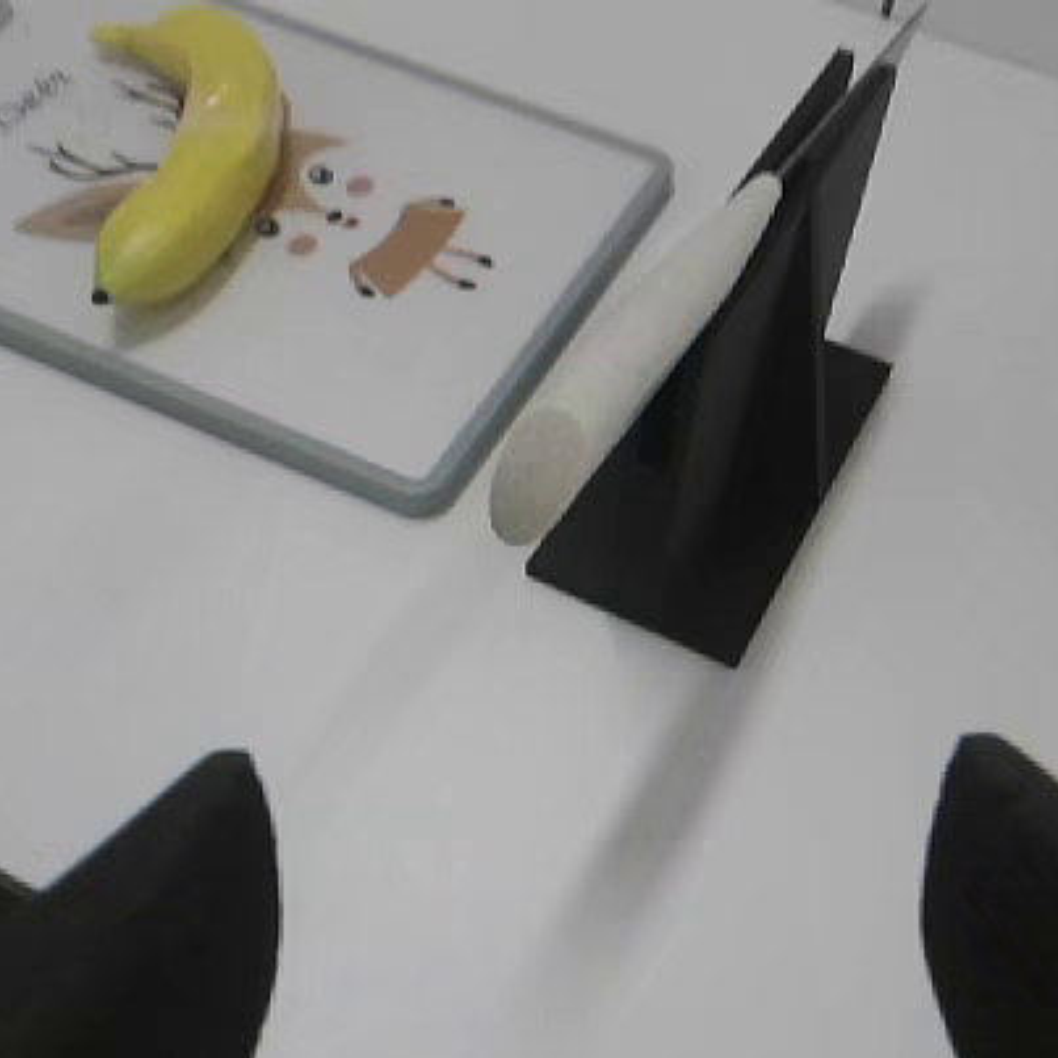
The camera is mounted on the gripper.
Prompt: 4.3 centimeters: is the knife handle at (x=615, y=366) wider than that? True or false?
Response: false

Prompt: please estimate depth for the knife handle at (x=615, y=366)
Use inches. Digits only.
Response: 10.9

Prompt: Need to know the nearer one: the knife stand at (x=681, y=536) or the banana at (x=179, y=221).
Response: knife stand

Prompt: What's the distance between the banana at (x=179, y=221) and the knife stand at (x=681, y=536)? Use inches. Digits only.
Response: 8.8

